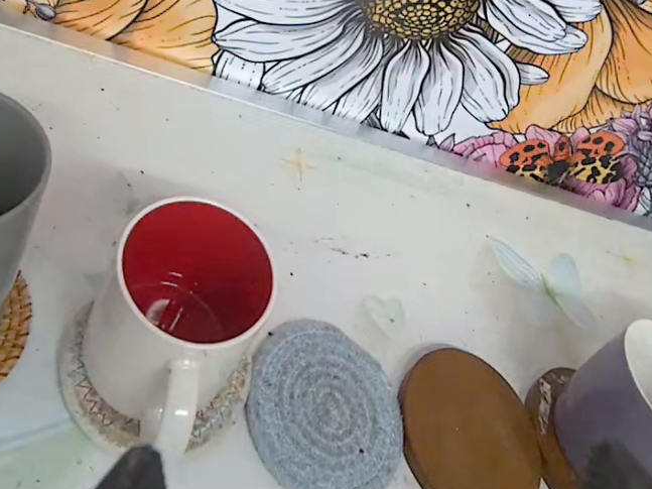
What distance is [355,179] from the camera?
593mm

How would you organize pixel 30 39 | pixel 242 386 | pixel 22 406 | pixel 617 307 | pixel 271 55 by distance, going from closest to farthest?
1. pixel 22 406
2. pixel 242 386
3. pixel 30 39
4. pixel 271 55
5. pixel 617 307

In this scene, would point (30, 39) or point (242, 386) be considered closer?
point (242, 386)

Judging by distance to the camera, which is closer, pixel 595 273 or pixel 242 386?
pixel 242 386

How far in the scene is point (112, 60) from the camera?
541mm

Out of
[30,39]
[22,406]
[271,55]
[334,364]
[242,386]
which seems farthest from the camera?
[271,55]

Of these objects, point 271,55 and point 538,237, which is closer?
point 271,55

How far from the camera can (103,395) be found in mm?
387

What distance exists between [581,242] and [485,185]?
118mm

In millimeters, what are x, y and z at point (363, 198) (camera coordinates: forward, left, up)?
(585, -33, 40)

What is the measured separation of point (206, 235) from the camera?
40.4cm

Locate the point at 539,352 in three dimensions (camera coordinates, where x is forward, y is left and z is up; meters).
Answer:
(0.575, -0.178, -0.079)

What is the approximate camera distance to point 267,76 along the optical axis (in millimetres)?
619

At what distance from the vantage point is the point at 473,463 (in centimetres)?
47.3

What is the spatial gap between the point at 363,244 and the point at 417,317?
68 millimetres

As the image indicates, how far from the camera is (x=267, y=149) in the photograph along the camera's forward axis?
56.7 centimetres

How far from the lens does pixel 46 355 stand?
40.2cm

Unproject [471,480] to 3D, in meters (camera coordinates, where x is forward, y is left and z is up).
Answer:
(0.465, -0.095, -0.135)

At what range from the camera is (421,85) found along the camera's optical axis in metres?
0.64

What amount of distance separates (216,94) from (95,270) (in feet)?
0.70

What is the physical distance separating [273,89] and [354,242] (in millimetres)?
172

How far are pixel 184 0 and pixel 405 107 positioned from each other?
232 millimetres
